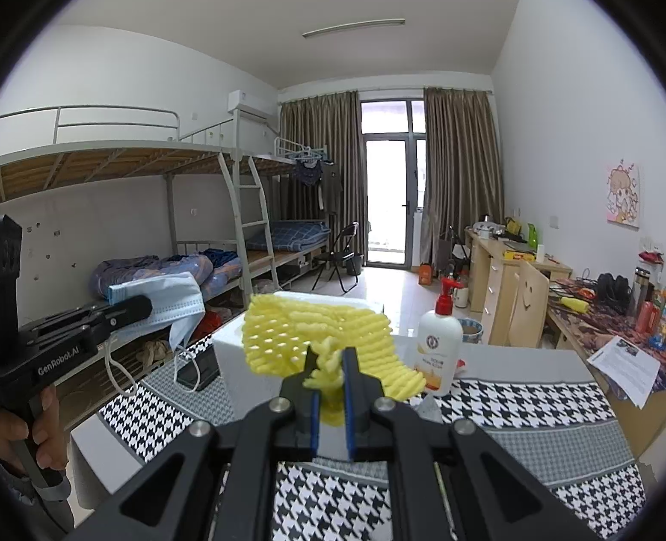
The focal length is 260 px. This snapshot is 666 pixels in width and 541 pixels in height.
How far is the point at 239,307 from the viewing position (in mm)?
2320

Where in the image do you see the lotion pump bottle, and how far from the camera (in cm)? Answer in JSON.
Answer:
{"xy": [439, 342], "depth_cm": 35.2}

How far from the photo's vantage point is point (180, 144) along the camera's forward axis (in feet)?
4.35

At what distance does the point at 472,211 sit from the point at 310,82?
10.349ft

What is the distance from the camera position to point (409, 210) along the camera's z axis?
359.8 cm

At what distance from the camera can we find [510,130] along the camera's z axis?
89.09 inches

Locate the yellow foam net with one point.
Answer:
[318, 338]

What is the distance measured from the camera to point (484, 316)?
173.4 cm

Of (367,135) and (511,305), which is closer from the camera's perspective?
(511,305)

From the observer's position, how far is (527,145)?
1857 millimetres

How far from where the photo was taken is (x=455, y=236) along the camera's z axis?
293.2 centimetres

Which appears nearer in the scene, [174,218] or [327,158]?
[174,218]

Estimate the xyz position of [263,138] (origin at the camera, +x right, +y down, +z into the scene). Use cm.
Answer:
(-104.2, -202.4, 353.9)

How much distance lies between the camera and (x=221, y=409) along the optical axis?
13.78 inches

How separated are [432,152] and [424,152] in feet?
0.75

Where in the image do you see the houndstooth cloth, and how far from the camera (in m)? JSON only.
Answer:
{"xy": [523, 406], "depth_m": 0.308}

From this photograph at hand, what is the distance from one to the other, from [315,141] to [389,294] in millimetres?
2510

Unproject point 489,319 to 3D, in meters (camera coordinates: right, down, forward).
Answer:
(1.089, 0.325, 1.561)

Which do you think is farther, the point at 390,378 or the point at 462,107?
the point at 462,107

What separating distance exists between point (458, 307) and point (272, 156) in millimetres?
2373
